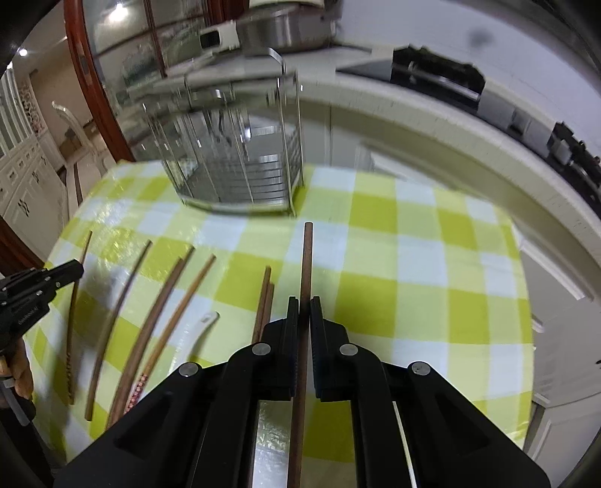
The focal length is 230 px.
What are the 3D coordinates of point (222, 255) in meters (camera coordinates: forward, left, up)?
(0.236, 0.084, -0.008)

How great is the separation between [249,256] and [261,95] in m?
0.153

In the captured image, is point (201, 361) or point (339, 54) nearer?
point (201, 361)

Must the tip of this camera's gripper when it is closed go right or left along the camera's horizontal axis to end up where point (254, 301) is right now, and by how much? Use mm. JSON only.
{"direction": "left", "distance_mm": 45}

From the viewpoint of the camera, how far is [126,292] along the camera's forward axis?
8.38 inches

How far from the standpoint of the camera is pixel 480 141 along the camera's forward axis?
0.681ft

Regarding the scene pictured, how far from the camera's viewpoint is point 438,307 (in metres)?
0.190

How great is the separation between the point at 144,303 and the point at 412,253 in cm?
29.5

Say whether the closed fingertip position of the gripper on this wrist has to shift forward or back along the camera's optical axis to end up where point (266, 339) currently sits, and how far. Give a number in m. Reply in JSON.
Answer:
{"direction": "back", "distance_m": 0.041}

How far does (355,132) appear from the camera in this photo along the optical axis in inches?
14.39

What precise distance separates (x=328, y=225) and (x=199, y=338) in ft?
0.578

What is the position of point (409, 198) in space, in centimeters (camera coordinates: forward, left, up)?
(27.2, -13.8, 6.4)

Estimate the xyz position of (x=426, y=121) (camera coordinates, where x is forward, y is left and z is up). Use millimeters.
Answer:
(244, -167, 171)

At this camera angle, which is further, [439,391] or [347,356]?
[347,356]

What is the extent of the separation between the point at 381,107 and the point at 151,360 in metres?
0.416

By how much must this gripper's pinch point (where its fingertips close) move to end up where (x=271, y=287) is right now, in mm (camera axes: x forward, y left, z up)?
(83, 30, 0)

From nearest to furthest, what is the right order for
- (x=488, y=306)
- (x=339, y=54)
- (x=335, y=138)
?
(x=488, y=306), (x=335, y=138), (x=339, y=54)

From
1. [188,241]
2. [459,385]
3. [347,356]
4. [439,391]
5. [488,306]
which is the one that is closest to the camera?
[439,391]

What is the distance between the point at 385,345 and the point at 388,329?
0.015 m

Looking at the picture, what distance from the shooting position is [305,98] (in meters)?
0.345

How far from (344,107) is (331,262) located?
0.827 ft

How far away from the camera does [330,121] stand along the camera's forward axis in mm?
378

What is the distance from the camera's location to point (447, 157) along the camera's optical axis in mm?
277

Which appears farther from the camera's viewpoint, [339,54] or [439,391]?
[339,54]

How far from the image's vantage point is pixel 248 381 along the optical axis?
0.061 meters

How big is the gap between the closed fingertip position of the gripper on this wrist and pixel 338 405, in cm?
9.4

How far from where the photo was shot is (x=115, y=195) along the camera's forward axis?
327 mm
